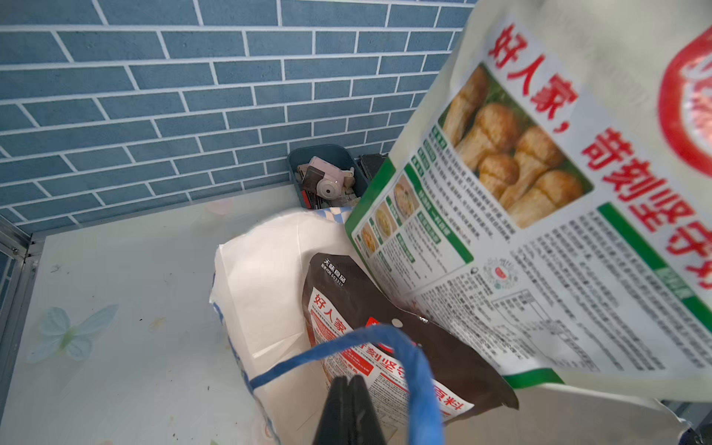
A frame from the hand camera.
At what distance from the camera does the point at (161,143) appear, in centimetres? about 47.4cm
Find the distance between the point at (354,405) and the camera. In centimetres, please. about 7.7cm
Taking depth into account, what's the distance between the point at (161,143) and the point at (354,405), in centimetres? about 57.8cm
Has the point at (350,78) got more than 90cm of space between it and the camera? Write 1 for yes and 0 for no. 0
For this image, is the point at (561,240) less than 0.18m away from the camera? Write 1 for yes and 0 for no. 1
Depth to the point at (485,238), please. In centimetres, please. about 13.0cm
